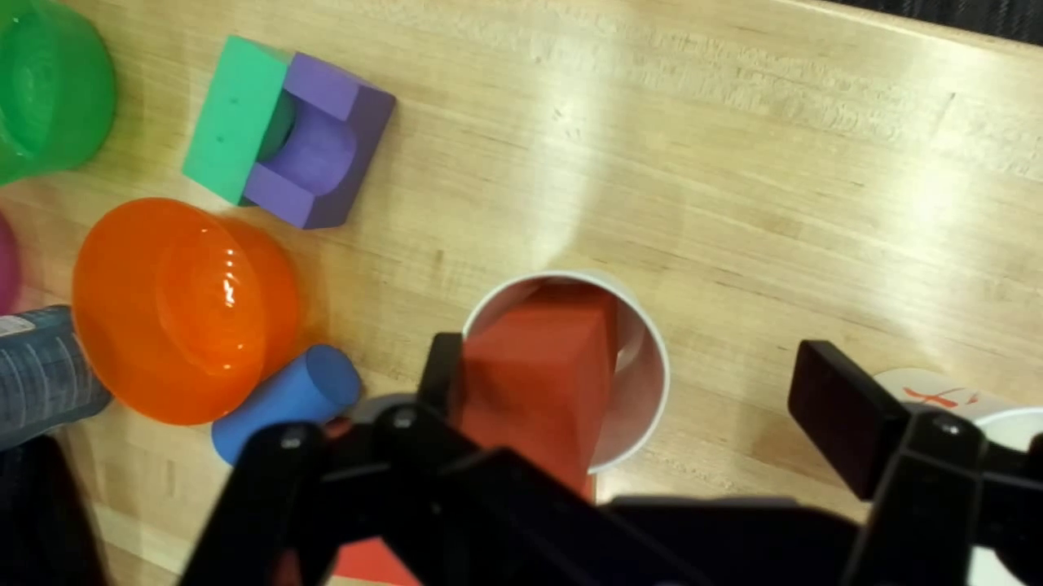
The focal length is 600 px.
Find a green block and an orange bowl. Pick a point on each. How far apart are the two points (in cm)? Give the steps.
Green block: pixel (244, 124), depth ≈ 29.1 cm
Orange bowl: pixel (186, 299), depth ≈ 35.4 cm
Difference across the image ≈ 10.7 cm
Depth difference = 35.4 − 29.1 = 6.3 cm
Distance = √(difference across the image² + depth difference²) = √(10.7² + 6.3²) = 12.4 cm
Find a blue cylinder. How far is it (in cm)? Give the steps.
Location: (310, 391)
Edges: (220, 456), (350, 362)
Size in pixels = √((350 − 220)² + (456 − 362)²) = 160 px
Actual size ≈ 8.3 cm
Depth = focal length × actual size / size in pixels = 600 × 8.3 / 160 = 31.1 cm
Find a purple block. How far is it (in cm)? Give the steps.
Location: (302, 184)
Edges: (285, 219), (347, 72)
Size in pixels = √((347 − 285)² + (219 − 72)²) = 160 px
Actual size ≈ 7.7 cm
Depth = focal length × actual size / size in pixels = 600 × 7.7 / 160 = 28.9 cm
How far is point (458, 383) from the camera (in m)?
0.134
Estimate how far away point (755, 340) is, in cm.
28.9
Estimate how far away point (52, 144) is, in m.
0.318
